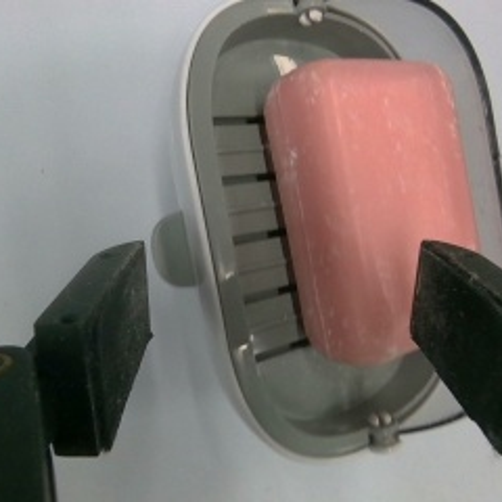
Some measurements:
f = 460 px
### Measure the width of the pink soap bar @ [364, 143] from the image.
That'd be about 6.3 cm.

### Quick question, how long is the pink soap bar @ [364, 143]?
Best guess, 9.0 cm.

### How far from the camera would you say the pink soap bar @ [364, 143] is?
I'd estimate 14.0 cm.

